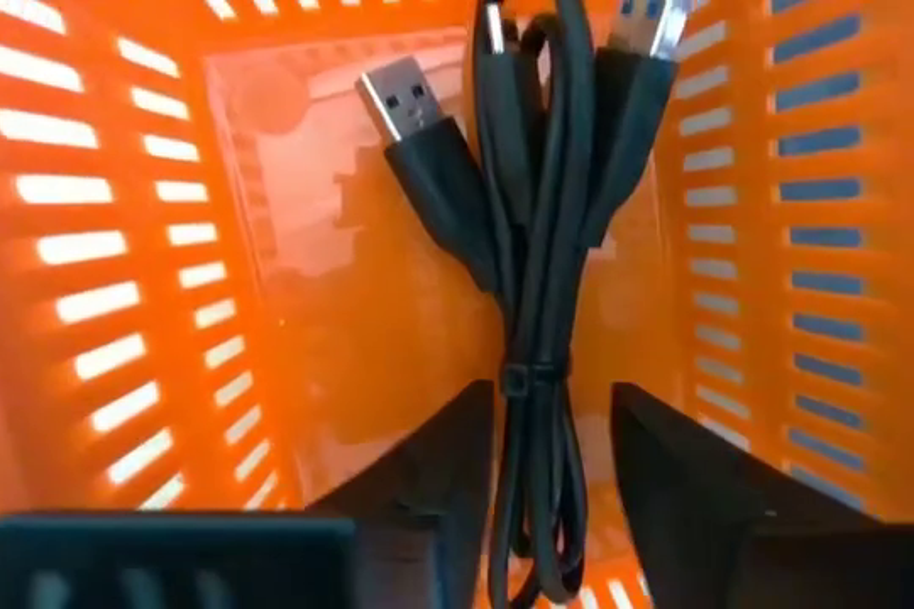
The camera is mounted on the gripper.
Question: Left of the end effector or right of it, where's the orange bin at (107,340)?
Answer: Left.

